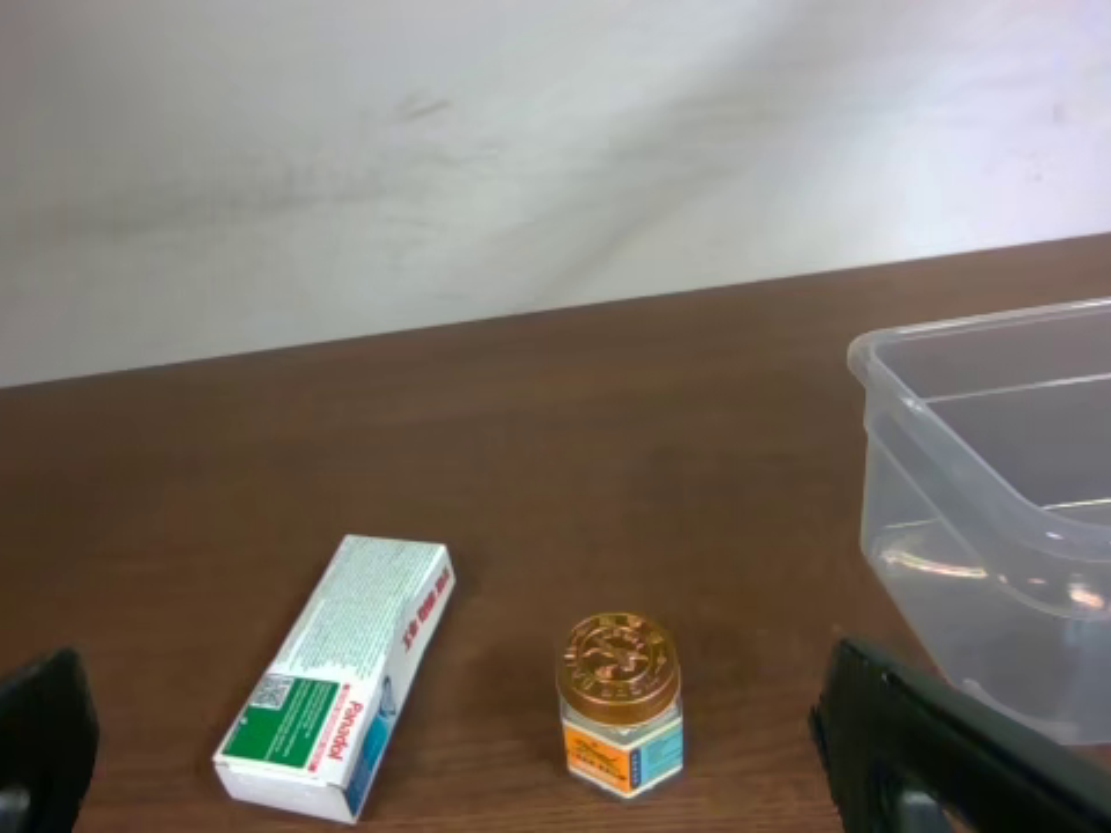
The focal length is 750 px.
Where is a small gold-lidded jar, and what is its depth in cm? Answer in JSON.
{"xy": [616, 660], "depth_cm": 24.0}
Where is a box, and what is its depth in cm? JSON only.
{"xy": [299, 755], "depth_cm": 25.1}
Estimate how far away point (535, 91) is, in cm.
54.1
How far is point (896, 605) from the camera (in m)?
0.301
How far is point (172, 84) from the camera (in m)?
0.543
